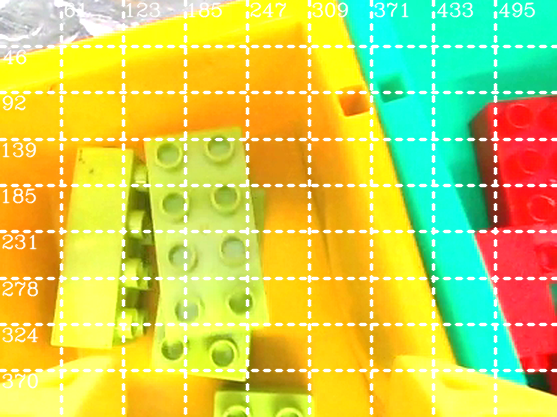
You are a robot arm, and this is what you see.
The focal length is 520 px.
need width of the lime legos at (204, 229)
Close to 1.2 inches.
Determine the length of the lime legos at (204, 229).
I'd say 2.4 inches.
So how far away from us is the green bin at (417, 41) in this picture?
6.1 inches from the camera.
